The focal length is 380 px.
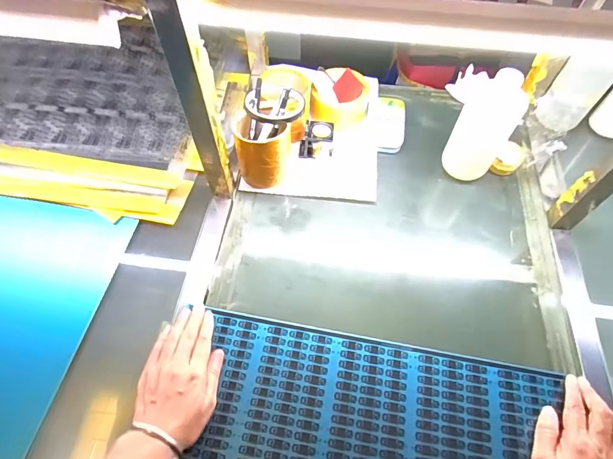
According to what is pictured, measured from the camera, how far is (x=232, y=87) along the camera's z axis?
2.317 feet

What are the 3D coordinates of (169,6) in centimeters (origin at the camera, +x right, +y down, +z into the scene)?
(-12.0, -19.6, 33.4)

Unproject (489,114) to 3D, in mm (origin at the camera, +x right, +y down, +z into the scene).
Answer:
(251, -158, 522)

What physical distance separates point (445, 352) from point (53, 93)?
768mm

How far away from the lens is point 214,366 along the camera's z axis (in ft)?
1.44

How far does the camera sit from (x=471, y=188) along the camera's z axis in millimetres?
612

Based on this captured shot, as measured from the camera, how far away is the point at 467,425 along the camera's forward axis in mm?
428

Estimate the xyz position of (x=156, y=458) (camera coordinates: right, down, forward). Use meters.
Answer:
(-0.137, 0.209, 0.348)

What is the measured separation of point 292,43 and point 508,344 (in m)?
1.62

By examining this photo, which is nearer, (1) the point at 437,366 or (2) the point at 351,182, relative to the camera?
(1) the point at 437,366

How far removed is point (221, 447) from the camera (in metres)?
0.41

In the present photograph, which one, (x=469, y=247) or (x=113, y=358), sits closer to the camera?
(x=113, y=358)

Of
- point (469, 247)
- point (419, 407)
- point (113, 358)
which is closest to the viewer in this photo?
point (419, 407)

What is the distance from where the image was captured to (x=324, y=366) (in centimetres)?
45.7

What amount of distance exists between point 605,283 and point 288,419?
2.691ft

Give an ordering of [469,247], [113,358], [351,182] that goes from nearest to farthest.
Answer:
[113,358], [469,247], [351,182]

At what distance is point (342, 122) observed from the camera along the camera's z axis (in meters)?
0.65

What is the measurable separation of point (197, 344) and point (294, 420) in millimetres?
140

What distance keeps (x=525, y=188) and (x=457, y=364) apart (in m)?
0.32

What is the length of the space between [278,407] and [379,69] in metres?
1.48

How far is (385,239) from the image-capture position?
548 mm

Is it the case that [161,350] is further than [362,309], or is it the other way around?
[362,309]

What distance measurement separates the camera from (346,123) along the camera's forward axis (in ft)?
2.13
